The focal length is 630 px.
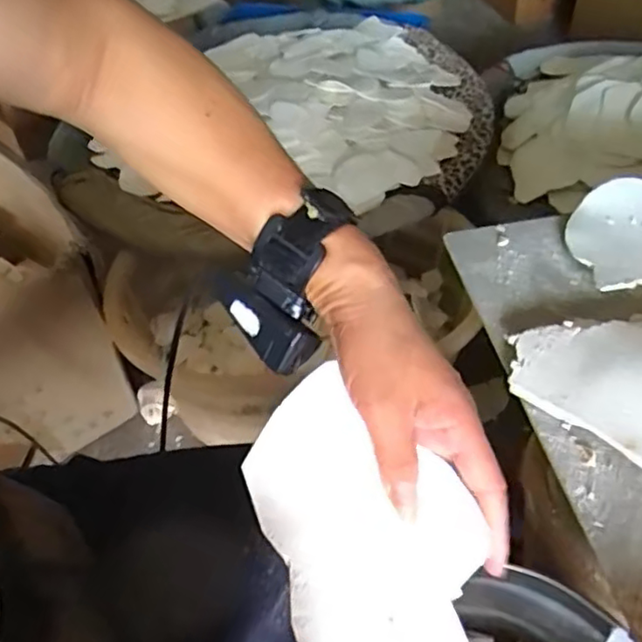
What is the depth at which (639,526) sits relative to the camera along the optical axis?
1.271 ft

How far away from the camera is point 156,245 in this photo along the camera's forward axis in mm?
1073

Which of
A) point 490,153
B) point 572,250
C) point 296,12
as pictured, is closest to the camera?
point 572,250

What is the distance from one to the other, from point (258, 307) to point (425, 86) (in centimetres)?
104.5

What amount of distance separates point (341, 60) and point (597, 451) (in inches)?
47.79

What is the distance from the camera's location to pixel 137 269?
1.09 meters

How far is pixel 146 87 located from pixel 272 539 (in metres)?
0.24

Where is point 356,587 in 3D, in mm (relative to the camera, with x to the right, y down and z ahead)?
(17, 125, 304)

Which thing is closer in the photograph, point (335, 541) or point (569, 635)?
point (335, 541)

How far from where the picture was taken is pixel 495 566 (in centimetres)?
31.7

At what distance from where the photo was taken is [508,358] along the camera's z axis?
47.5 cm

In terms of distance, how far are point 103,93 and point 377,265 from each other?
168 mm

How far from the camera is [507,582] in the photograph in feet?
1.90

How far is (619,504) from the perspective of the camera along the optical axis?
0.40 metres

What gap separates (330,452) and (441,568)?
7.9 centimetres

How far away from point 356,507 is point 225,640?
15.0 centimetres

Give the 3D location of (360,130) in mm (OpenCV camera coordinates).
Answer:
(74, -360, 1179)

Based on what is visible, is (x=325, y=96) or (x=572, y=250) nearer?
(x=572, y=250)

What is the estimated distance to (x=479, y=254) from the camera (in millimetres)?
566

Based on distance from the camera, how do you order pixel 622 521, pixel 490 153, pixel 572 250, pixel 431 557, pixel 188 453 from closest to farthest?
pixel 431 557, pixel 622 521, pixel 188 453, pixel 572 250, pixel 490 153

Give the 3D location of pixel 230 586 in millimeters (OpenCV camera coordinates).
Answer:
(-57, 166, 406)

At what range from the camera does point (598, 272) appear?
1.700 feet
